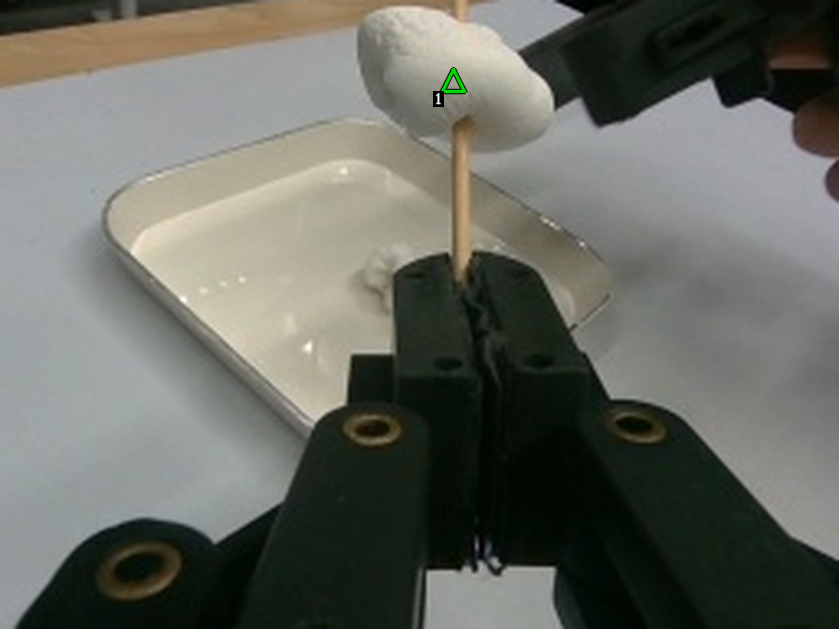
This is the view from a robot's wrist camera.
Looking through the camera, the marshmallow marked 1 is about 87 millimeters away.
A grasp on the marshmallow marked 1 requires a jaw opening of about 14 millimeters.
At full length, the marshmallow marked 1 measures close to 26 millimeters.
